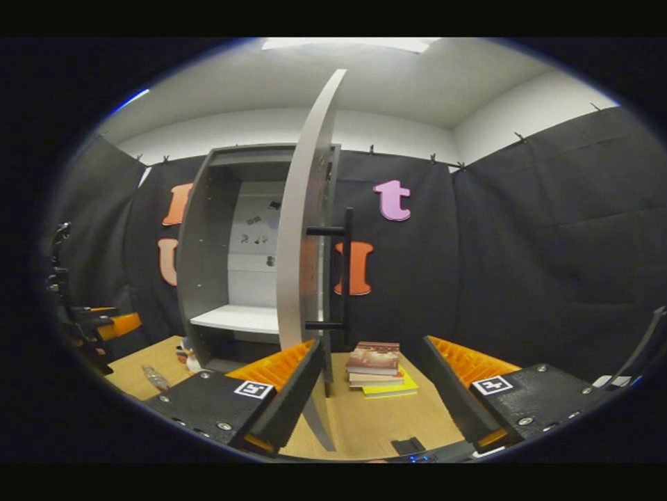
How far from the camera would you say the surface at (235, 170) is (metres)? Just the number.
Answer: 0.733
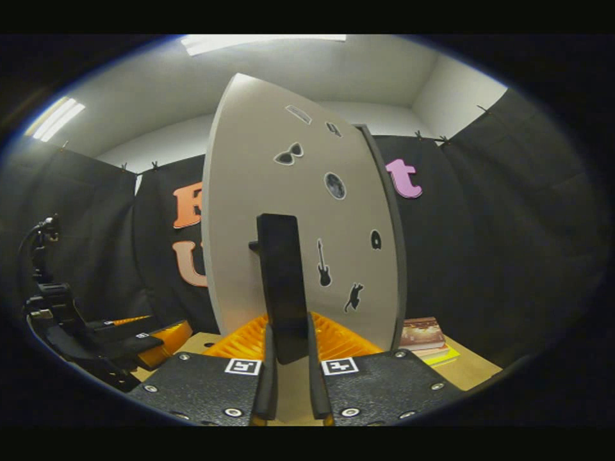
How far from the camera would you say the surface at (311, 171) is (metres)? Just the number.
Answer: 0.179
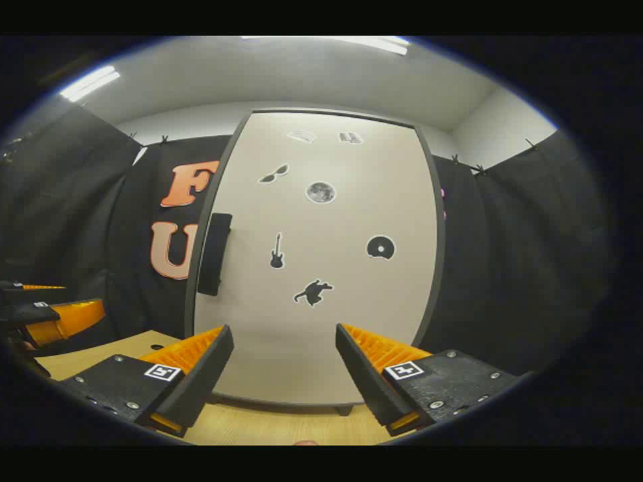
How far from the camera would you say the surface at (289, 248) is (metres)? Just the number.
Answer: 0.303
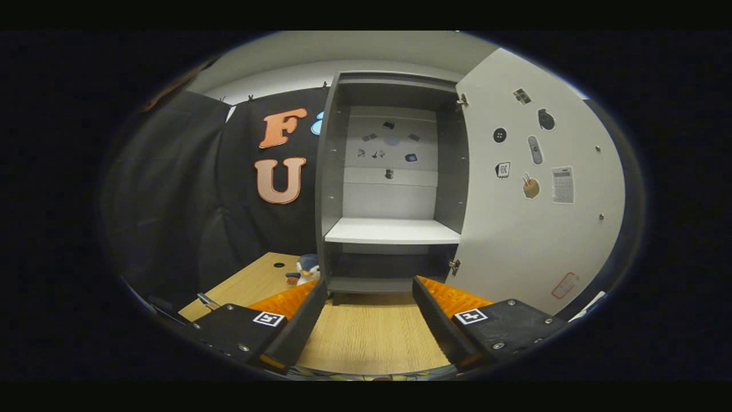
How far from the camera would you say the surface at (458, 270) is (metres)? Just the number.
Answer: 0.452
